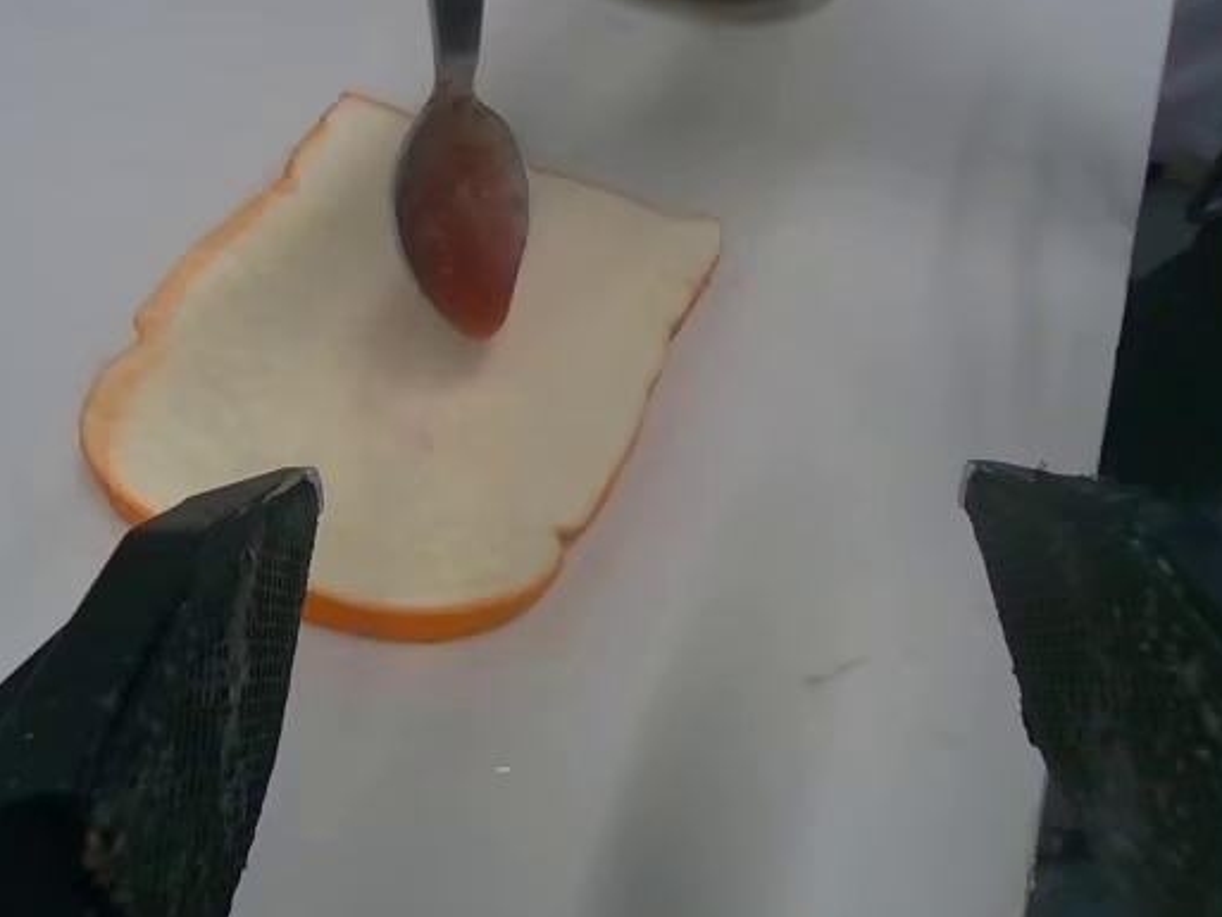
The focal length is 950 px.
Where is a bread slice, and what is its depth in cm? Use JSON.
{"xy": [468, 456], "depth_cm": 18.8}
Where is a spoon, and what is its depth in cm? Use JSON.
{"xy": [479, 275], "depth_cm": 18.6}
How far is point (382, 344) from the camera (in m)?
0.203
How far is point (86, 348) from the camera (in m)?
0.197
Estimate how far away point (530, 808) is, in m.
0.153
